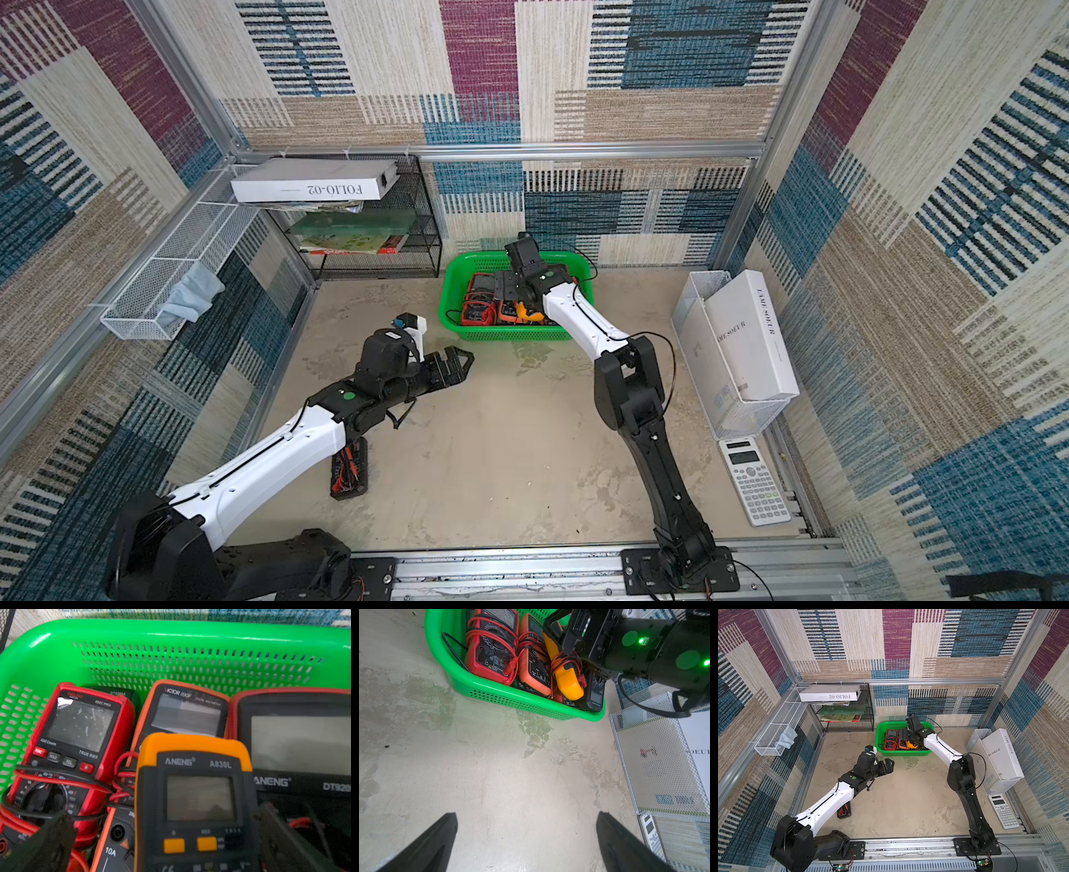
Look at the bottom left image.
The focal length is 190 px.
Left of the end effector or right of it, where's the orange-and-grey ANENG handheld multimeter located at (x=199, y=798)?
Right
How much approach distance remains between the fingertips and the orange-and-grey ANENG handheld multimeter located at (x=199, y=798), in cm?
1.2 centimeters
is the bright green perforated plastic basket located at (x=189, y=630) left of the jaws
No
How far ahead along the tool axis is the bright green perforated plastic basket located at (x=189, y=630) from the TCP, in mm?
127 millimeters
